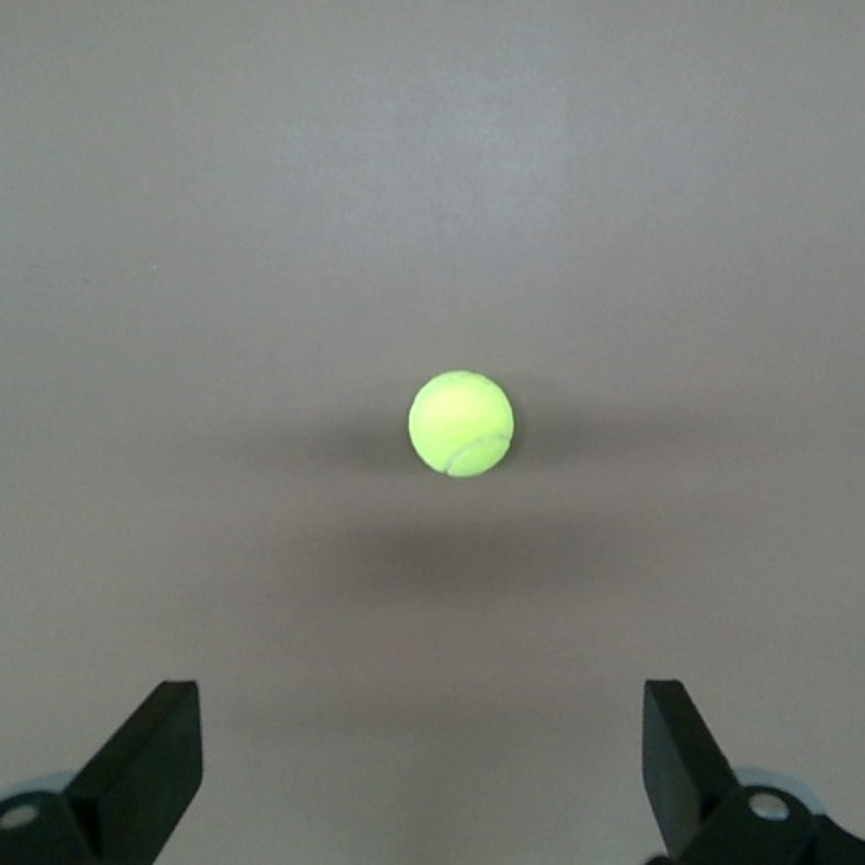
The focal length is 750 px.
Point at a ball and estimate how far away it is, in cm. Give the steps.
Position in the image: (462, 421)
Opposite edges: (461, 371), (461, 478)
Size in pixels = 478 − 371 = 107 px
Actual size ≈ 6.7 cm
Distance = focal length × actual size / size in pixels = 750 × 6.7 / 107 = 47.0 cm
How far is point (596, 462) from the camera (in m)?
0.514
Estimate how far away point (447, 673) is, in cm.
54.1
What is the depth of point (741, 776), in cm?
54.9
